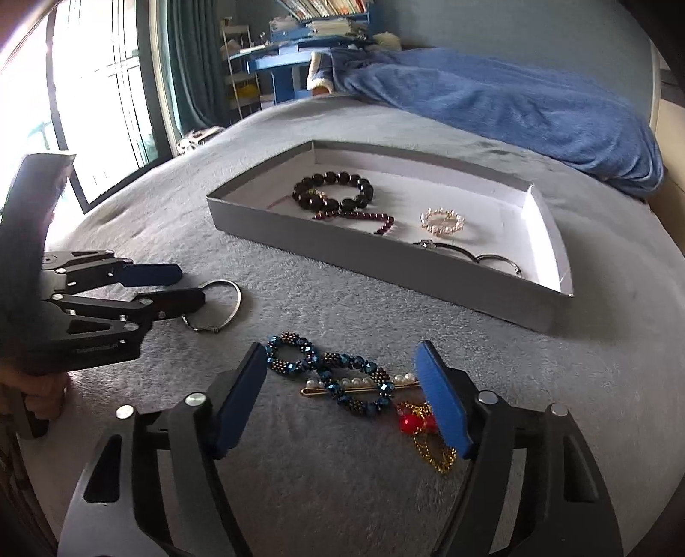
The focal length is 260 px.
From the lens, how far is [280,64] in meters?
1.14

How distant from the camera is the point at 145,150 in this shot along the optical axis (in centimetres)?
142.0

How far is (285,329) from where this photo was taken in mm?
152

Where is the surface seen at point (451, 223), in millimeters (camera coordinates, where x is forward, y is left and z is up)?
(214, -99, 51)

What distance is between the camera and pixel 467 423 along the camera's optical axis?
0.06 meters

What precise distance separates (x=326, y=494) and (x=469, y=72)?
47.21 inches

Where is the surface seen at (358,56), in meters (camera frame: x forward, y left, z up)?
(0.838, -0.085, 0.984)

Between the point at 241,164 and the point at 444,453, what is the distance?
0.43m

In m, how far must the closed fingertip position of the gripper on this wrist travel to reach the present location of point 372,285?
0.06

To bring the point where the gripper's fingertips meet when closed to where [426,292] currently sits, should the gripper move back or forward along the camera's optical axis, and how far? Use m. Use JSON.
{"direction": "forward", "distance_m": 0.035}

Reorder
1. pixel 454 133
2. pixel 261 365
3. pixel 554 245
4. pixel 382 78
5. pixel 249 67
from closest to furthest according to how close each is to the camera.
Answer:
pixel 261 365 → pixel 554 245 → pixel 454 133 → pixel 382 78 → pixel 249 67

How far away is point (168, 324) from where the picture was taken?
0.15 meters

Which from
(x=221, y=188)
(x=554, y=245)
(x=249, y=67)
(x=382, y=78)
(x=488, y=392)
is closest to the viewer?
(x=488, y=392)

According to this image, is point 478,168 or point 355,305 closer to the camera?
point 355,305

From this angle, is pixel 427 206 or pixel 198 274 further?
pixel 427 206

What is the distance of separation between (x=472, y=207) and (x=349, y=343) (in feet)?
0.67

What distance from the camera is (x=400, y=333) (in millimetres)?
147

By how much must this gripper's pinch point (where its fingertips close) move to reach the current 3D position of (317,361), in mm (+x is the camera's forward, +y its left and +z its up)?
(1, 12, -5)

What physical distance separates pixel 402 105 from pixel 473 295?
2.883 ft

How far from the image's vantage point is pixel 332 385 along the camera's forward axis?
121 millimetres

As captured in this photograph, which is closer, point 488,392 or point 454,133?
point 488,392

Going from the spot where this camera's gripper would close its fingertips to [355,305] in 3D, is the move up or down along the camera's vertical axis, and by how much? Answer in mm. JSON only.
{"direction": "up", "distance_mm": 21}

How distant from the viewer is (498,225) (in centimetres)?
22.2

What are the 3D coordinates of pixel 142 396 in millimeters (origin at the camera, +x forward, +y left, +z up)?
(114, 117, -69)

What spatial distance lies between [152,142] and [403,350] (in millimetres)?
2231

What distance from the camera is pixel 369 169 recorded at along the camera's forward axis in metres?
0.31

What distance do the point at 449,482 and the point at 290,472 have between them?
7.1cm
